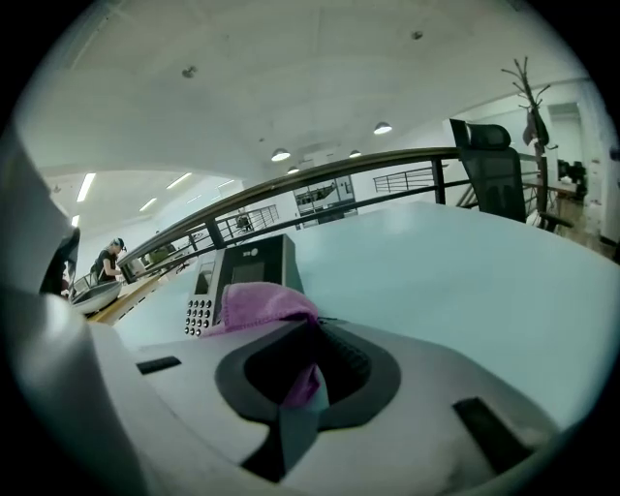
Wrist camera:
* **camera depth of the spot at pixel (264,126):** 3.228 m.
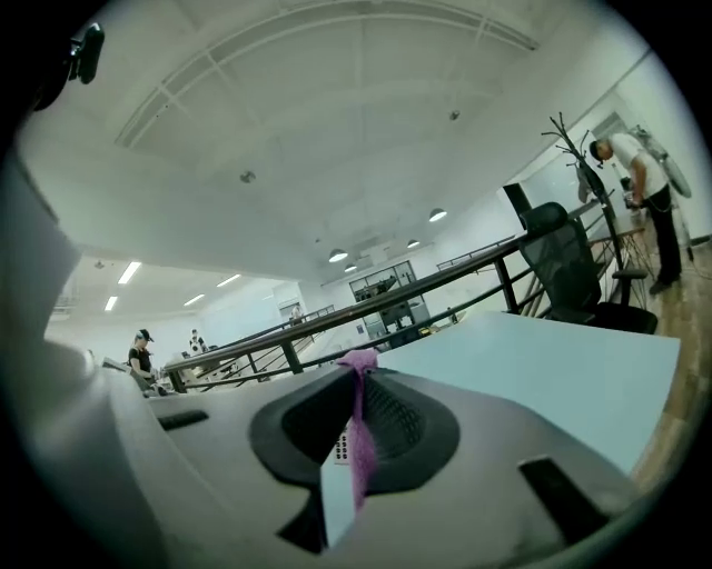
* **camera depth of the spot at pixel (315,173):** 2.874 m.
